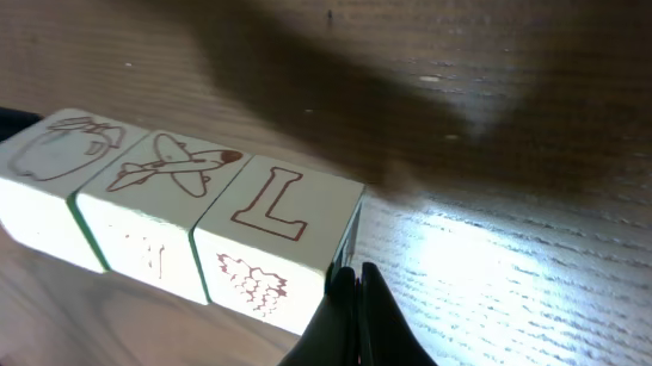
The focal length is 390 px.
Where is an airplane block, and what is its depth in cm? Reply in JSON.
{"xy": [142, 203], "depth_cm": 8.7}
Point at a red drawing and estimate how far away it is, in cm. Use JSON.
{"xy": [77, 141], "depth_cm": 10.3}
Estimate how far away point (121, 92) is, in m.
0.188
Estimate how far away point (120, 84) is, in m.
0.188
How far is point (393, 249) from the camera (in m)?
0.129
